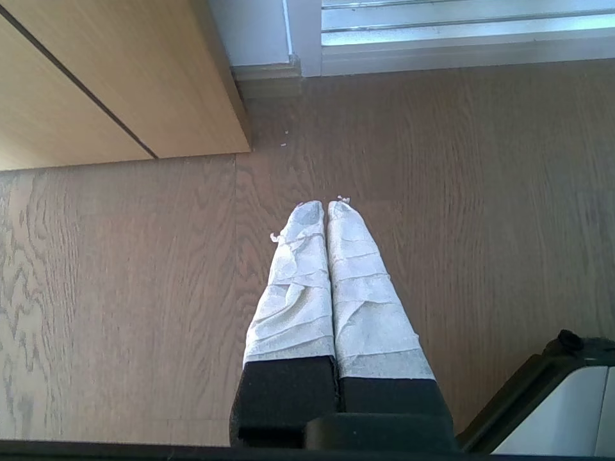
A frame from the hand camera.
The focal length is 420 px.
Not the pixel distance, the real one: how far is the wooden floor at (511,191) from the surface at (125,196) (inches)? 24.1
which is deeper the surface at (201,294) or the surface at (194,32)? surface at (201,294)
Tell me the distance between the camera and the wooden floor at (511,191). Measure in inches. 26.3
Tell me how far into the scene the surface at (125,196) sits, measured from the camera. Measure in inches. 26.2
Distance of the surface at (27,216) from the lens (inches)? 25.9
